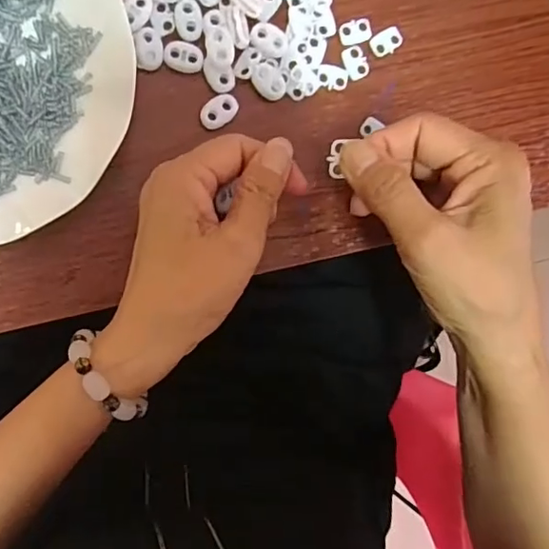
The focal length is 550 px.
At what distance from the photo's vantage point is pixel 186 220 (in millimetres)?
246

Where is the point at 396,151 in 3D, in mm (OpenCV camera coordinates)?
(57, -59, 280)

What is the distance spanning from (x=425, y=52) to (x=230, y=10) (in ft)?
0.40

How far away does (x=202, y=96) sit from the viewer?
0.32m

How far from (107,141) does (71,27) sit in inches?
2.59

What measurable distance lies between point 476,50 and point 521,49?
0.03 metres

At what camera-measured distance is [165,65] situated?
316mm

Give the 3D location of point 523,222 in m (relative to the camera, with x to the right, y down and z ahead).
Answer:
(0.108, -0.022, 0.261)

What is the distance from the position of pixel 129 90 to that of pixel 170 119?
33mm

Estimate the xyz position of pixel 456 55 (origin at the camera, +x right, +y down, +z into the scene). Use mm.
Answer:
(106, -131, 358)

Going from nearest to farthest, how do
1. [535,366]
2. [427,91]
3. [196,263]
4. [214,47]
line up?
[196,263]
[535,366]
[214,47]
[427,91]

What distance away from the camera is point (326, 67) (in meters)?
0.34

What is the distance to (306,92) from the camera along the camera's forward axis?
333 millimetres

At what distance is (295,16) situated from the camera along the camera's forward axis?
331mm

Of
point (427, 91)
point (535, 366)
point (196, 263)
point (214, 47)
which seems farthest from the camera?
point (427, 91)

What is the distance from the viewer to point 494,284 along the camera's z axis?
0.26 m

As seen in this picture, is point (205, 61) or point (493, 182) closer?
point (493, 182)

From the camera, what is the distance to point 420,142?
0.28 m

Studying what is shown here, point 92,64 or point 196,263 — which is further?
point 92,64

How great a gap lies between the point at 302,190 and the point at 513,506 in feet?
0.70

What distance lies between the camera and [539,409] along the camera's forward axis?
0.947ft

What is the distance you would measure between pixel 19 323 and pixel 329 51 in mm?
241

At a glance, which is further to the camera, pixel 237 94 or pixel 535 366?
pixel 237 94
